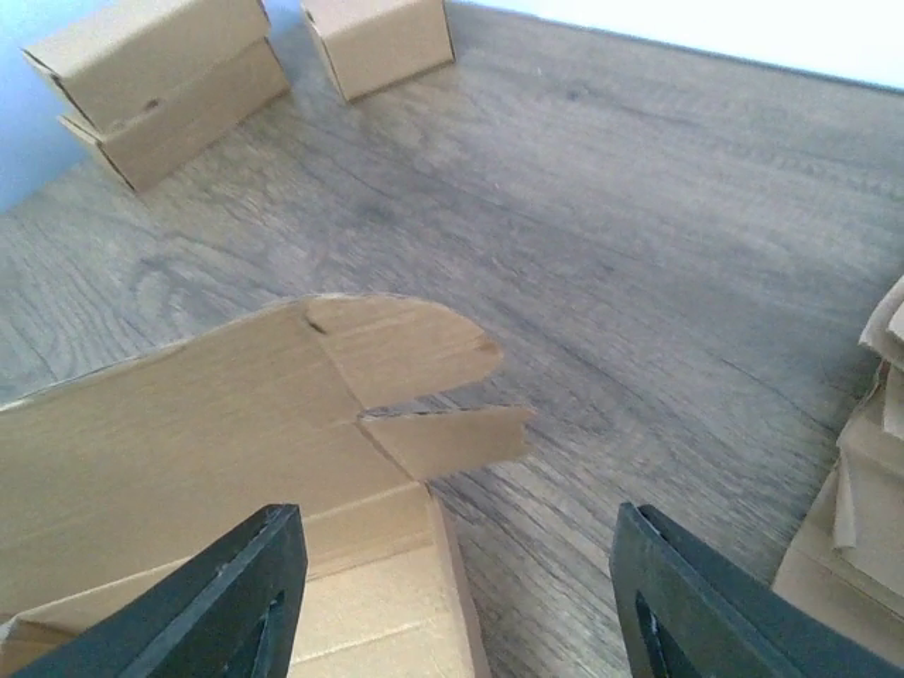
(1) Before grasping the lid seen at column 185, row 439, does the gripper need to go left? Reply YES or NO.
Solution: YES
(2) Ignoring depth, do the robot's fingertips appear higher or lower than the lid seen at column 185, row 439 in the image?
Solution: lower
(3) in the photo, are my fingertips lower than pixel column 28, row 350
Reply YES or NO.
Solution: YES
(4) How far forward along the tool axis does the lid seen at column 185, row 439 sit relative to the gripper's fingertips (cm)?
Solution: 4.0 centimeters
